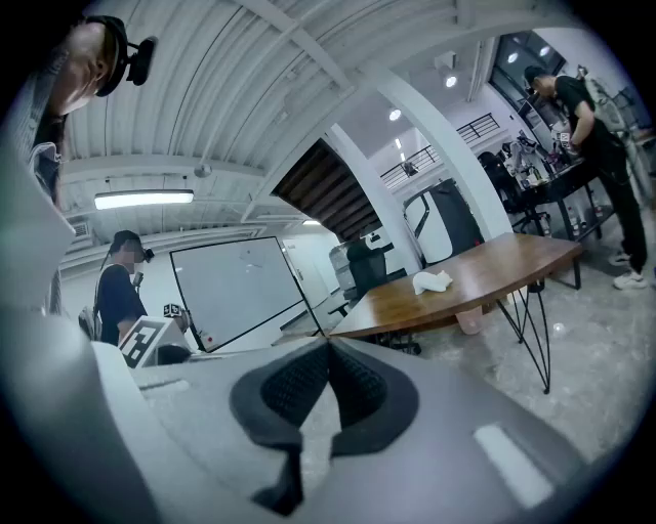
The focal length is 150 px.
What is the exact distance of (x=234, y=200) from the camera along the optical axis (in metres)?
2.437

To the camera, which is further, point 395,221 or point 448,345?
point 395,221

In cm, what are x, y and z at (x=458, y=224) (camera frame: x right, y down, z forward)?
(140.6, -39.6, 137.1)

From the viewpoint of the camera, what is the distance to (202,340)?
98.9 cm

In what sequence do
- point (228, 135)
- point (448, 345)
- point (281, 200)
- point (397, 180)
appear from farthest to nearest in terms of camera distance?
point (397, 180), point (281, 200), point (228, 135), point (448, 345)

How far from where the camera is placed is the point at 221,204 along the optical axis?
2.392 meters

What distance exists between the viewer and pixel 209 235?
2.635 meters

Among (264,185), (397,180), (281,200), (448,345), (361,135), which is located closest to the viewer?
(448,345)

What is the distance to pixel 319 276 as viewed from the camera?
457.4cm

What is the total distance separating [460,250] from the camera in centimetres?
138.5

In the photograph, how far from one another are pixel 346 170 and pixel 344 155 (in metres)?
0.724

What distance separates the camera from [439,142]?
3.187 ft

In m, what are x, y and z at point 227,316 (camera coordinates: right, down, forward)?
(-0.937, 0.514, 1.225)

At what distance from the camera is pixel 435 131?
95.5cm

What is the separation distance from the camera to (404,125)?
4.352m

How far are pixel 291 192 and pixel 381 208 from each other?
6.155 ft

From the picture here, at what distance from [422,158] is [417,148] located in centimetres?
48.3

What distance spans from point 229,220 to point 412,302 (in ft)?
11.793

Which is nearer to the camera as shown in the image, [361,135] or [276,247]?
[276,247]

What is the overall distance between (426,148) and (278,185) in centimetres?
656.6

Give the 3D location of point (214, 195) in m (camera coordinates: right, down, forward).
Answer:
(-1.882, -1.071, 2.094)

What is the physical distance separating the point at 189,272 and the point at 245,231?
2270mm

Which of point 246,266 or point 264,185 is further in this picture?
point 264,185
